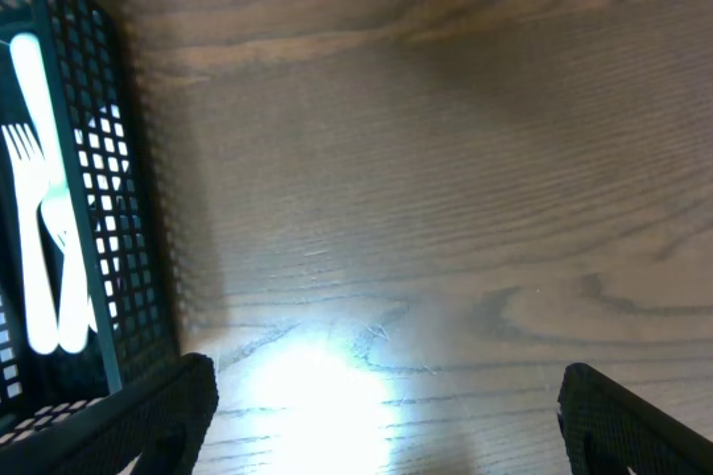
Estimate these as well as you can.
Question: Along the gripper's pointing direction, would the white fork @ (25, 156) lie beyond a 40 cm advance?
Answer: No.

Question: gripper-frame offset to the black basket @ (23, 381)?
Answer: Left 25.2 cm, down 14.3 cm and forward 15.2 cm.

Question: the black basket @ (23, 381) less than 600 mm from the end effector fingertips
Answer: Yes.

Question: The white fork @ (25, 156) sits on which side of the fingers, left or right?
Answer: left

